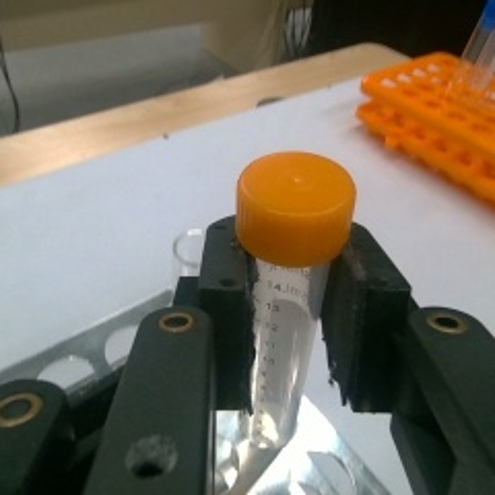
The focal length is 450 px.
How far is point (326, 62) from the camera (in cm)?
57.3
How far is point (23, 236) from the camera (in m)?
0.291
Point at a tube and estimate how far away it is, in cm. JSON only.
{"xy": [293, 310], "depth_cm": 9.8}
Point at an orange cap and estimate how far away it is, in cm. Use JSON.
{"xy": [295, 209], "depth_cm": 8.6}
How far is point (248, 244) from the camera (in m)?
0.093
